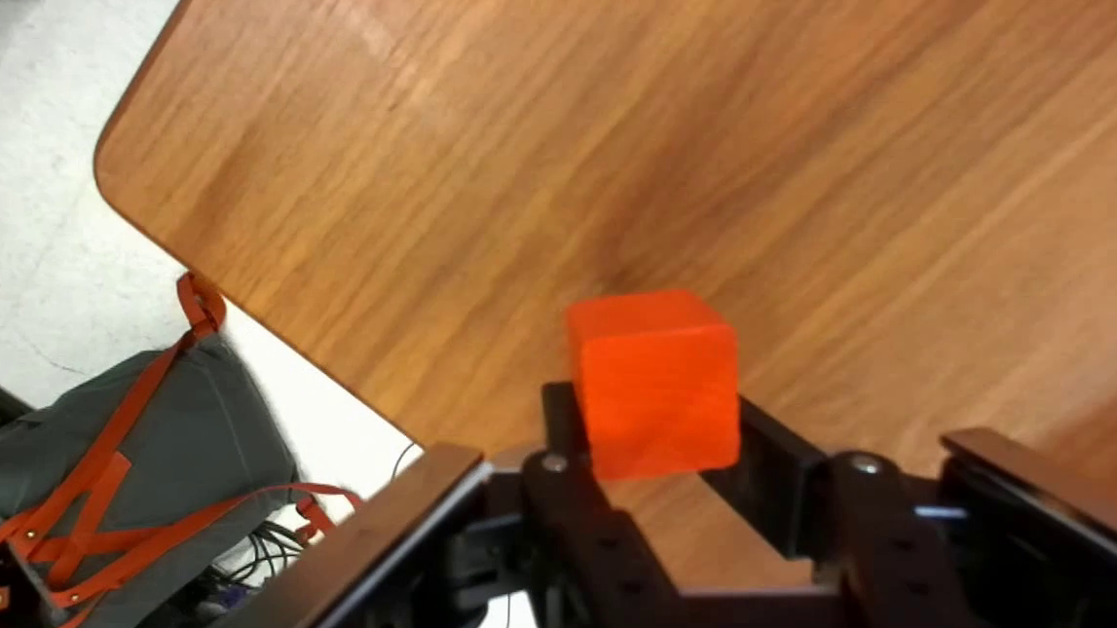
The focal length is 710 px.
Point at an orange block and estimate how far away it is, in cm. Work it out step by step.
Position in the image: (653, 344)
Edges: (575, 392), (737, 374)
Span in the image = √((737 − 575)² + (392 − 374)²) = 163 px
Actual span ≈ 3.2 cm
Distance from the camera = focal length × actual span ÷ span in the image = 710 × 3.2 ÷ 163 = 13.9 cm
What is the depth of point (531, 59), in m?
0.17
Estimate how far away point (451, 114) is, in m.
0.18
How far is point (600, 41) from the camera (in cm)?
17.0
